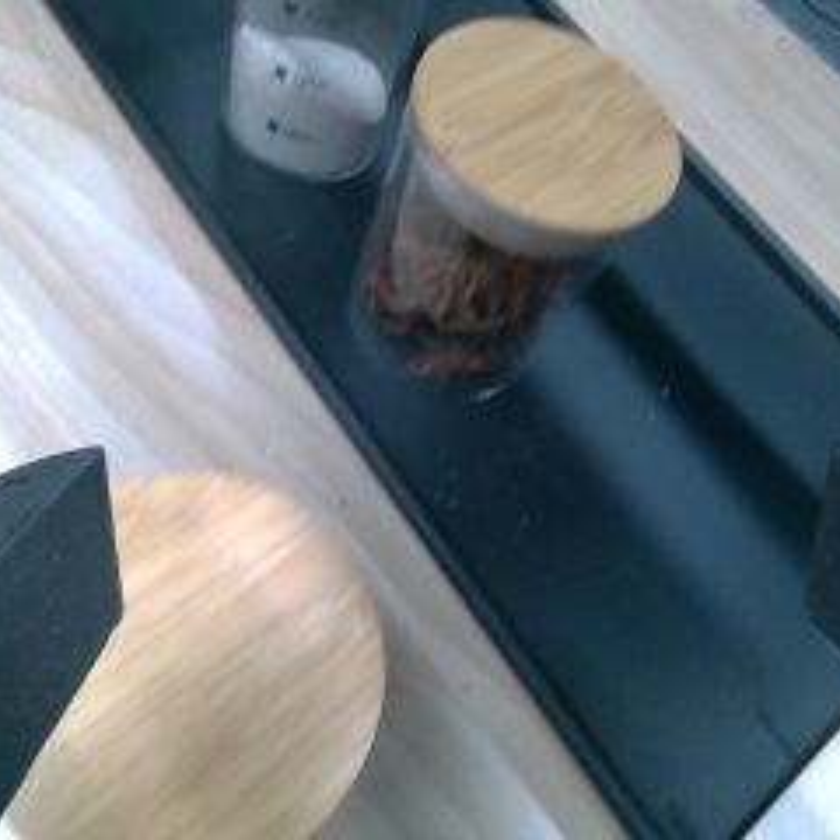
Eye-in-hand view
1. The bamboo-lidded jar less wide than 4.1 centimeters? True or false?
False
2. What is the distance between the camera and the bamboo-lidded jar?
17.0 centimeters
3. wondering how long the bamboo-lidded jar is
9.8 centimeters
